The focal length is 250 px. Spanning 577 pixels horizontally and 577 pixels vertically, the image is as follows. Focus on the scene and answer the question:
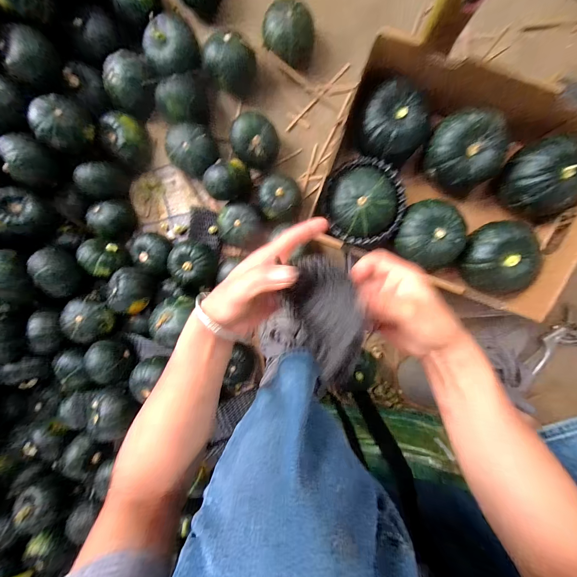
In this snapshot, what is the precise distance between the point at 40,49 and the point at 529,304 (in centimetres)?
84.0

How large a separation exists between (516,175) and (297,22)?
0.414 metres

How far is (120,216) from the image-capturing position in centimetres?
50.7

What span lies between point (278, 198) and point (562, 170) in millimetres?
389

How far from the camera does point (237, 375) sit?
1.660 ft

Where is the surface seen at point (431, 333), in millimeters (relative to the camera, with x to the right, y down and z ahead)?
(135, 43, 232)

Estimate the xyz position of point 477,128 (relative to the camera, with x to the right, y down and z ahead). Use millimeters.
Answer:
(238, -202, 309)

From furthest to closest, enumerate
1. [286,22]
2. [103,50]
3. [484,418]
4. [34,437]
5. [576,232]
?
1. [34,437]
2. [103,50]
3. [286,22]
4. [576,232]
5. [484,418]

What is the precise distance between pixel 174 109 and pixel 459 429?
2.040 feet

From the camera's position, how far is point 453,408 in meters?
0.247

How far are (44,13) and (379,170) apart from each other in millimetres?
584

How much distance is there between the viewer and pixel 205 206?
1.712ft

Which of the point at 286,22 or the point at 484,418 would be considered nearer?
the point at 484,418

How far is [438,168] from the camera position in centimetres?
34.1

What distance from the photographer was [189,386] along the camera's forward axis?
0.253 metres

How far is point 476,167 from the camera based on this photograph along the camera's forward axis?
32.6 cm

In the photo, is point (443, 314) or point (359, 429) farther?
point (359, 429)

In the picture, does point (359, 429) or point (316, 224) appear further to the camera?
point (359, 429)

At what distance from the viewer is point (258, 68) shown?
0.465 meters

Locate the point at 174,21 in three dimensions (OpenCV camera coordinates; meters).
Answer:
(-0.203, -0.476, 0.438)

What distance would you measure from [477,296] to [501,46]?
0.462 metres

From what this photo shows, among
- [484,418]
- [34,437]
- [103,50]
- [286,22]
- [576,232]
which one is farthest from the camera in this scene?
[34,437]

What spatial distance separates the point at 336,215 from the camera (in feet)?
1.141
